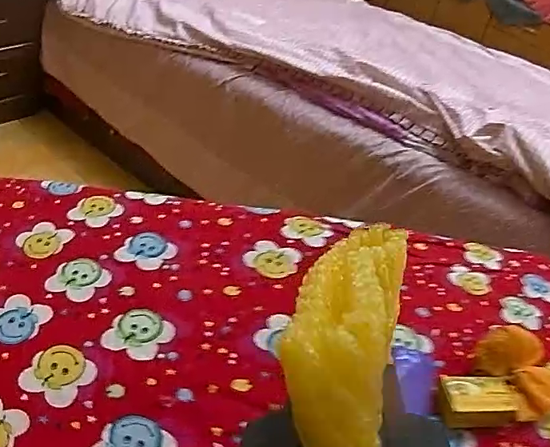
the spot at (47, 373) observed depth: 227 millimetres
the spot at (349, 314) observed depth: 88 millimetres
the spot at (426, 194) observed depth: 868 millimetres
the spot at (335, 379) observed depth: 80 millimetres
the spot at (98, 417) observed depth: 214 millimetres
the spot at (535, 107) observed depth: 1241 millimetres
range to the spot at (406, 44): 1581 millimetres
